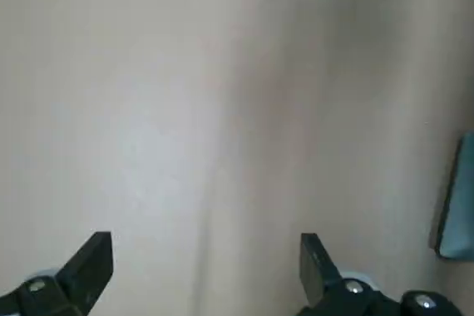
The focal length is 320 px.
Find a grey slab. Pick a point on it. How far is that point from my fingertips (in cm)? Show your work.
Where the fingertips would meet: pixel (208, 238), depth: about 15.6 cm
Grey slab: pixel (466, 195), depth: about 52.6 cm
Ahead = object depth - fingertip depth = 52.6 - 15.6 = 37.0 cm
Right of the fingertips: about 40.6 cm
Down from the fingertips: about 5.1 cm
Distance = sqrt(ahead^2 + right^2 + down^2) = sqrt(37.0^2 + 40.6^2 + 5.1^2) = 55.2 cm
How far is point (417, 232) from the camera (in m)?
0.537
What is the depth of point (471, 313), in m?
0.557
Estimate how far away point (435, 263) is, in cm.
54.4
